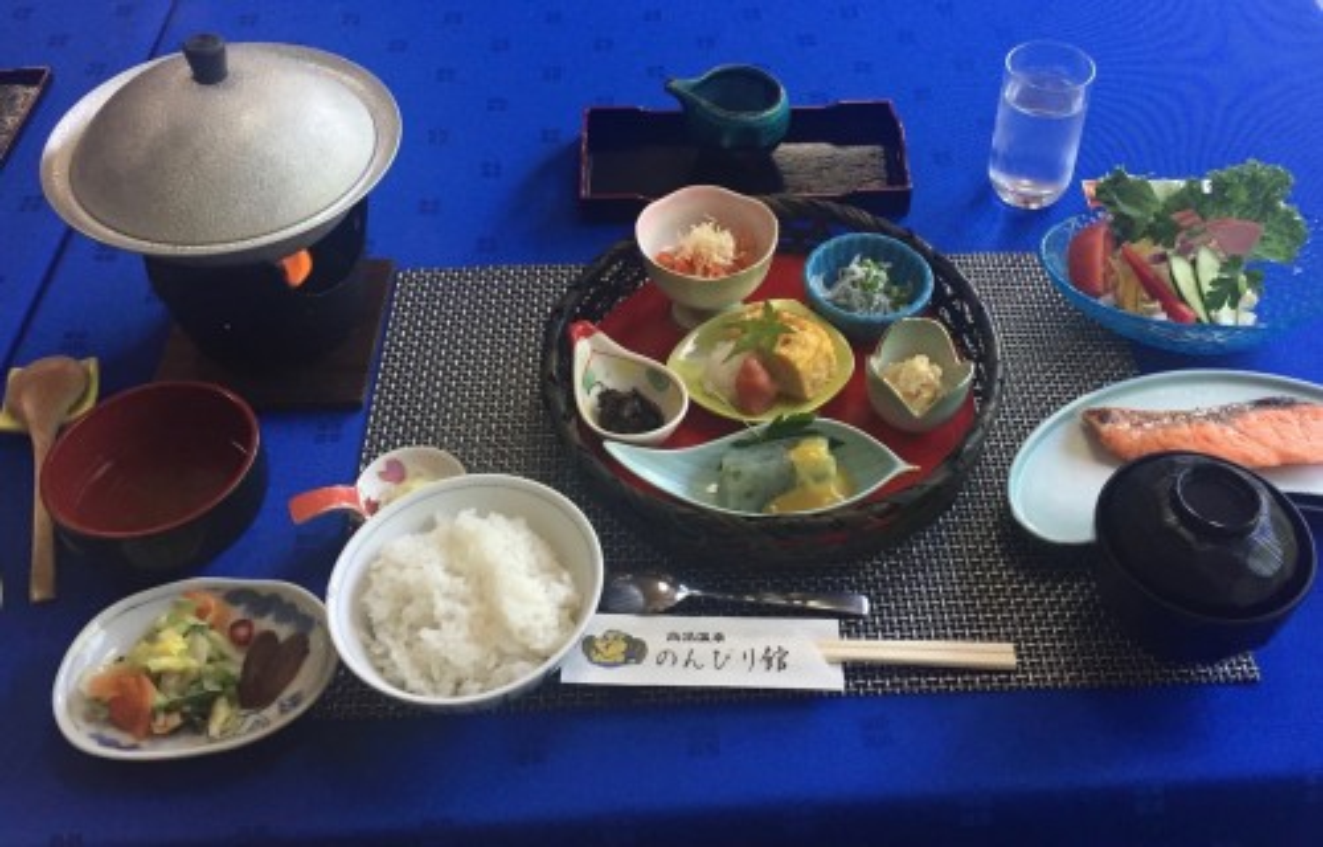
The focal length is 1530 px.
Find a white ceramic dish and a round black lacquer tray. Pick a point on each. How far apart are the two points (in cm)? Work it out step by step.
White ceramic dish: at (707, 459), depth ≈ 81.4 cm
Round black lacquer tray: at (779, 530), depth ≈ 74.4 cm
Offset in the image plane ≈ 4.6 cm
Depth offset = 81.4 - 74.4 = 7.0 cm
Straight-line distance = √(offset in the image plane² + depth offset²) = √(4.6² + 7.0²) = 8.4 cm
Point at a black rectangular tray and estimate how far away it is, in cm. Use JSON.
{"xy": [792, 168], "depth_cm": 100.9}
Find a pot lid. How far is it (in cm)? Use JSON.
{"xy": [220, 152], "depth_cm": 78.6}
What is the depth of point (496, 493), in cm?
77.4
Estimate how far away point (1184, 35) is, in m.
1.124
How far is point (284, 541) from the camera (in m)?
0.810
